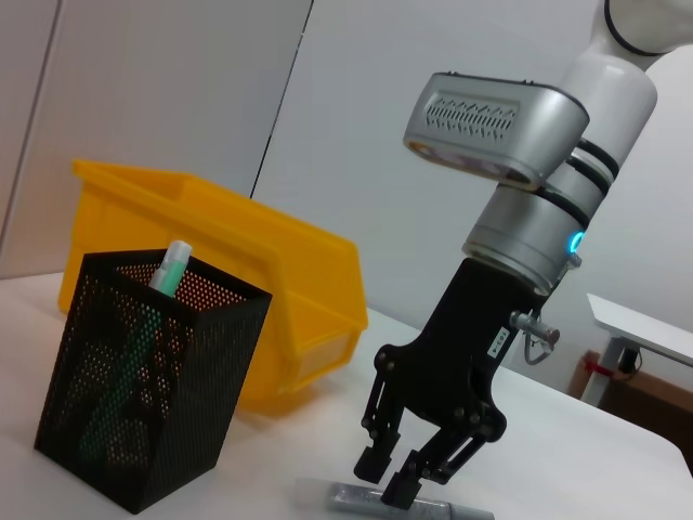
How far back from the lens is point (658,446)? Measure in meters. Looks like 0.716 m.
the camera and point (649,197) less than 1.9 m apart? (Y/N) N
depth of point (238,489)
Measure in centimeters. Maybe 37.7 cm.
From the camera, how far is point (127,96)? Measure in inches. Maybe 23.6 in.
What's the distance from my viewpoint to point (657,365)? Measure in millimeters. Close to 2723 mm.
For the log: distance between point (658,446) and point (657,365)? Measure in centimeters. Estimated: 223.6 cm.
